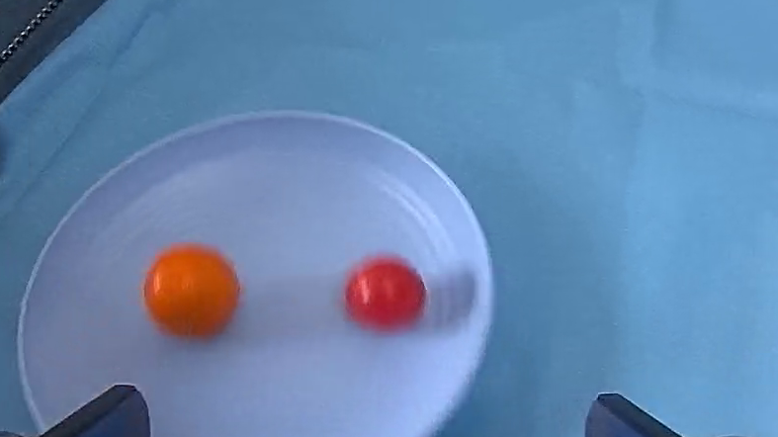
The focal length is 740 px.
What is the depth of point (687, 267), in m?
0.299
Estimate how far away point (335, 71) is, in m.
0.401
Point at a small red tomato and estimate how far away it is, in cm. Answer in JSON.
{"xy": [385, 296], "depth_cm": 28.2}
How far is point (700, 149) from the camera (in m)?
0.338
